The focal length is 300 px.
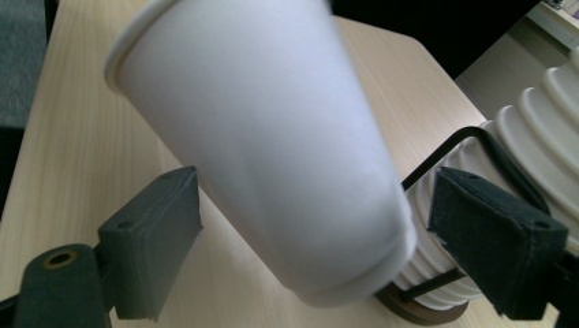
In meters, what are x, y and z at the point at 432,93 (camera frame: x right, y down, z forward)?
(0.232, -0.113, 0.479)

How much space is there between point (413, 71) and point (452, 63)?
0.925 metres

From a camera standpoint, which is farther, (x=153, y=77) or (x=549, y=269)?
(x=153, y=77)

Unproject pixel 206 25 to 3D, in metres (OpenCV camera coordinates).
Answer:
(-0.023, -0.039, 0.083)

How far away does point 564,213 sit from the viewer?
0.441 feet

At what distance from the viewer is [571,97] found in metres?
0.129

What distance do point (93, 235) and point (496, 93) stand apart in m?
1.806

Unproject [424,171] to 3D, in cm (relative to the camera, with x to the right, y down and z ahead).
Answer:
(9.0, 0.5, 19.7)

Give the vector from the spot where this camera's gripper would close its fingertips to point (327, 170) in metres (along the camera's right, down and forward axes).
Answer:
(0.003, -0.004, -0.017)

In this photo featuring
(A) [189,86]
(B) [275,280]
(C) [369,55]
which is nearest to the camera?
(A) [189,86]

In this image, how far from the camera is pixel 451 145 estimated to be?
17.9cm

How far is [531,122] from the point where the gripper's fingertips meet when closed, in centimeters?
11.4

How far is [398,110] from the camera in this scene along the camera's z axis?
40.1 cm

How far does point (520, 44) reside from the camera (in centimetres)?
137.1

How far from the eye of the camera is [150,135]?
22.9cm

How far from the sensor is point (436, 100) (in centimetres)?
47.0

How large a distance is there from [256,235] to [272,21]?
0.237 feet

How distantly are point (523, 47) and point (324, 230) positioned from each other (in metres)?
1.753

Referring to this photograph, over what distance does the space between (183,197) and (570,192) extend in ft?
0.518

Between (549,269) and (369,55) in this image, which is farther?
(369,55)

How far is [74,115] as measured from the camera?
215 millimetres

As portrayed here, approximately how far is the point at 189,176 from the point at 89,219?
0.132 metres

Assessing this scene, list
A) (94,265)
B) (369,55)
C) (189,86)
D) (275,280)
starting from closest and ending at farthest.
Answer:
(94,265) → (189,86) → (275,280) → (369,55)

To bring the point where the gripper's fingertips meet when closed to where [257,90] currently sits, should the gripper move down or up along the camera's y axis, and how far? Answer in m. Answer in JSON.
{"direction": "up", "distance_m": 0.028}

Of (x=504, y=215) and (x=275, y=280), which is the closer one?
(x=504, y=215)

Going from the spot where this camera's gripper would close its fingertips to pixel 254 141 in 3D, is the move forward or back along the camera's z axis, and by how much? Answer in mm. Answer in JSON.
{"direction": "back", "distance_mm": 21}

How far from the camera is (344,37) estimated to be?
0.485 metres
